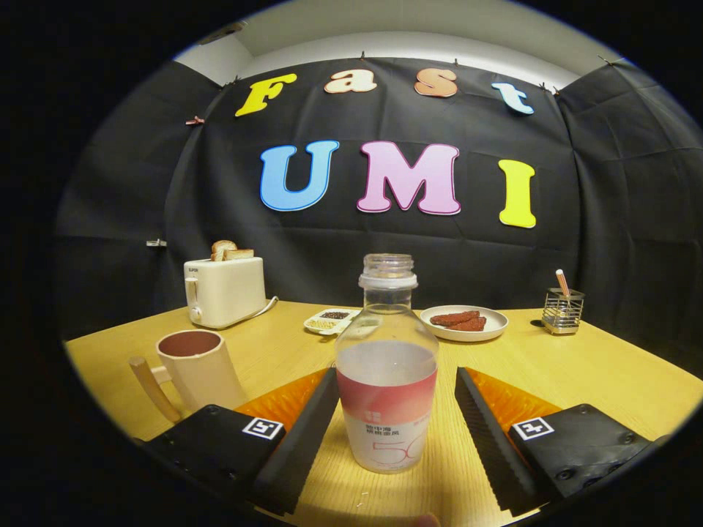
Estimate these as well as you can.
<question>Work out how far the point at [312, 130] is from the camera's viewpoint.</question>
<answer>Roughly 821 mm.</answer>
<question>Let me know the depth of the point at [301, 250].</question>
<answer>I'd say 844 mm.</answer>
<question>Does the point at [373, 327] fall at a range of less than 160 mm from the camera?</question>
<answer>yep</answer>
